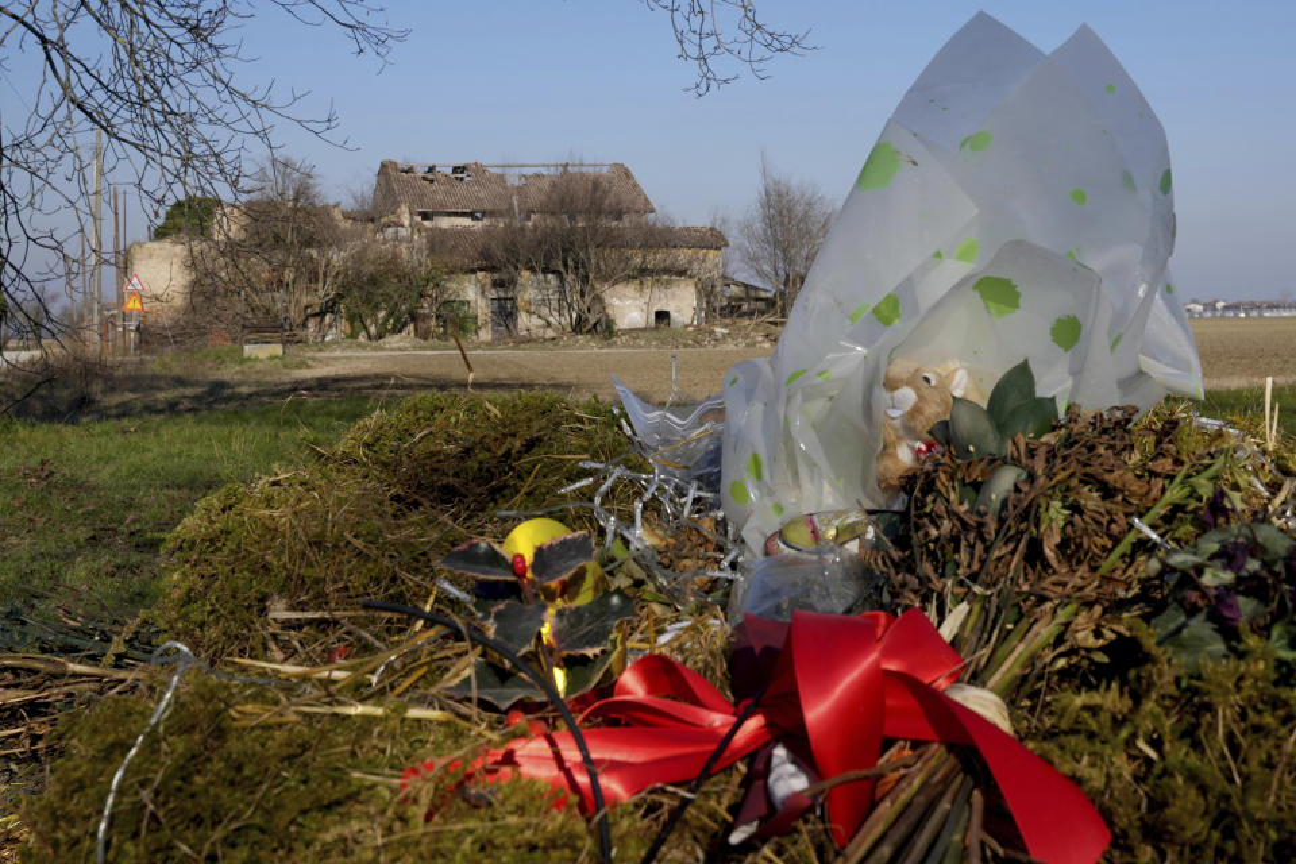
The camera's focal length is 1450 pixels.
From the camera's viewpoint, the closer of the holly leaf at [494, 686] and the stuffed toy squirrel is the holly leaf.
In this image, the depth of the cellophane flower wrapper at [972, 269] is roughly 1111 mm.
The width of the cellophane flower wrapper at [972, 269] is 288 mm.
